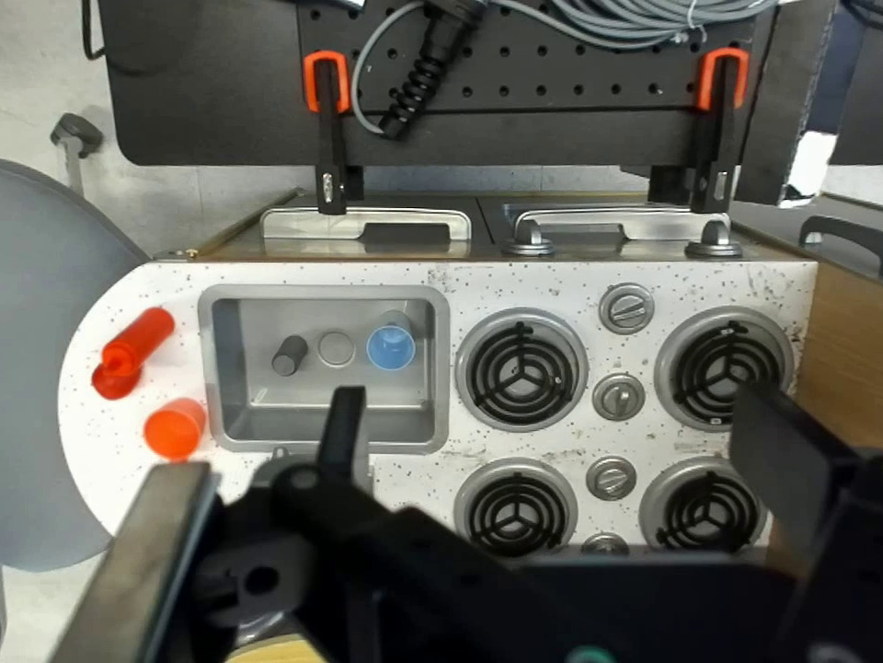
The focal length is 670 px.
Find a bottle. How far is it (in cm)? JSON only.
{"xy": [141, 340], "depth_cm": 61.6}
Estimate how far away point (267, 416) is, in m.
0.756
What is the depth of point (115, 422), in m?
0.714
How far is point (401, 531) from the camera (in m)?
0.092
